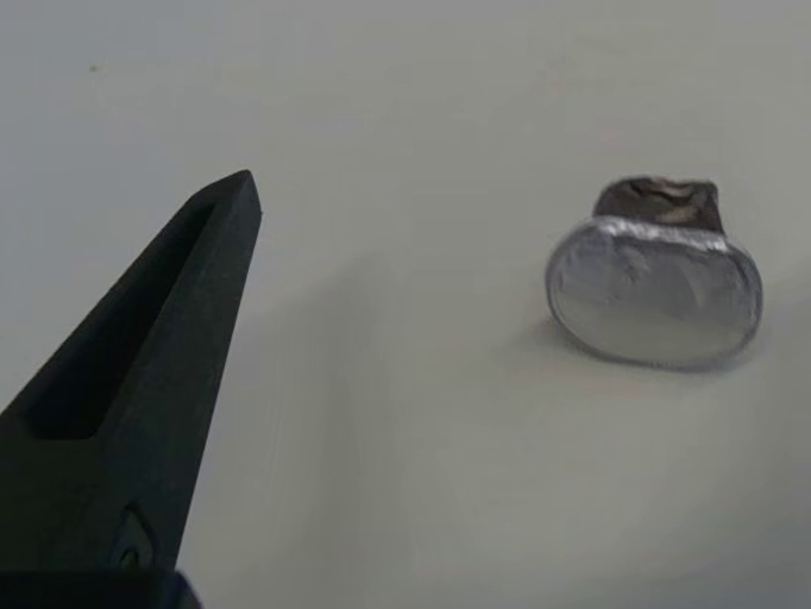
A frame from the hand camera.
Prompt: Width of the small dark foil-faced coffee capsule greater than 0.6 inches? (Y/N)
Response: Y

